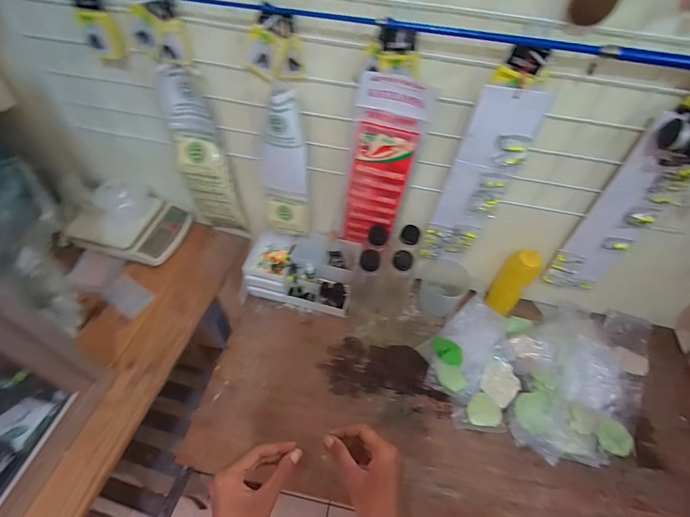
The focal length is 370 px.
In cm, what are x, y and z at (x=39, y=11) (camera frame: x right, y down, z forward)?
(-47.5, -38.4, 57.9)

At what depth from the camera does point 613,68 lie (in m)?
0.475

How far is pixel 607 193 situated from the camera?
0.612 metres

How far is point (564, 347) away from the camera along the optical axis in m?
0.775

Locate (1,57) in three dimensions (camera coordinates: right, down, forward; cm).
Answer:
(-60.0, -35.1, 65.0)

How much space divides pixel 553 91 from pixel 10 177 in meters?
0.936

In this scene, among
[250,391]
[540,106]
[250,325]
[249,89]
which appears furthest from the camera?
[250,325]

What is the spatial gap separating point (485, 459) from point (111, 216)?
90.2 centimetres

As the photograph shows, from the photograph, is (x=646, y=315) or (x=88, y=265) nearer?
(x=88, y=265)

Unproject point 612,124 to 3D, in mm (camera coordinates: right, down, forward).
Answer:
(386, -194, 539)

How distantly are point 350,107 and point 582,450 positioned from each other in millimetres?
738

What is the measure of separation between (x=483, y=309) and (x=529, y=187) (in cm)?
28.0

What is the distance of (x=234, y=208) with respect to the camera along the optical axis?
2.638 feet

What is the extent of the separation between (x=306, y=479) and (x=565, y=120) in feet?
2.385

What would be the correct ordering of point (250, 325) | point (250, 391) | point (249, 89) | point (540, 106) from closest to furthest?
point (540, 106), point (249, 89), point (250, 391), point (250, 325)

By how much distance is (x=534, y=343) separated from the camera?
31.39 inches

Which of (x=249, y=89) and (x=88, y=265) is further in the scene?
(x=88, y=265)

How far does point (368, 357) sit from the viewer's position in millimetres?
794

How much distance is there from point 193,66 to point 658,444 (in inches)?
42.36

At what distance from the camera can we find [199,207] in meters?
0.817

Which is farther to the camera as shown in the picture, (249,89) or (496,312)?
(496,312)

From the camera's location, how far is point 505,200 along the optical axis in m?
0.686

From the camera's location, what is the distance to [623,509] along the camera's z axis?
0.651 metres
